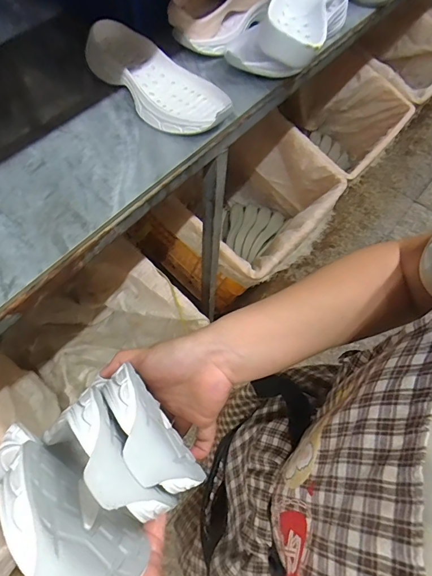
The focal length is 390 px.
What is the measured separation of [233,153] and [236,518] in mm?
1136

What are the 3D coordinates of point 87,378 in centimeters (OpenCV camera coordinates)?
(-35.2, 24.9, 106.5)

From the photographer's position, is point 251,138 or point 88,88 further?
point 251,138

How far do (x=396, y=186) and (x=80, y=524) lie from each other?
6.620 ft

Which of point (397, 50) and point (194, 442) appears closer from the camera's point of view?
point (194, 442)

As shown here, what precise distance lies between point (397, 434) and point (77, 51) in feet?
2.481

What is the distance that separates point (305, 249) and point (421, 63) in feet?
3.504

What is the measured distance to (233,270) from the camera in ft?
3.325

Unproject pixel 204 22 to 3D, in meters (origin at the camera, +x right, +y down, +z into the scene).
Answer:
(-0.020, -0.450, 0.658)

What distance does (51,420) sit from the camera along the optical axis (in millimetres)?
956

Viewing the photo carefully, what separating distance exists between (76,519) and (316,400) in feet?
0.852

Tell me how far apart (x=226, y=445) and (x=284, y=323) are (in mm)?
209

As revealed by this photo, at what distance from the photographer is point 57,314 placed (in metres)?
1.108

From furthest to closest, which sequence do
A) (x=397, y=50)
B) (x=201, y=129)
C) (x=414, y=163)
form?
(x=414, y=163) → (x=397, y=50) → (x=201, y=129)

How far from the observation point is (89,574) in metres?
0.196

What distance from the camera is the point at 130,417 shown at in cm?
24.6

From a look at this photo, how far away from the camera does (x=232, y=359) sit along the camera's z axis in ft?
1.067

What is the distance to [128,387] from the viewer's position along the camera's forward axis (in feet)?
0.869

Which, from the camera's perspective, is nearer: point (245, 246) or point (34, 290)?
point (34, 290)

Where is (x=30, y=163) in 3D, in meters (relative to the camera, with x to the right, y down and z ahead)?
(-0.262, -0.176, 0.547)

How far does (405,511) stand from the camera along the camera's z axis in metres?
0.167

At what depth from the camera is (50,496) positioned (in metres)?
0.220

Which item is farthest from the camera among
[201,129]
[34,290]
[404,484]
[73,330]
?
[73,330]
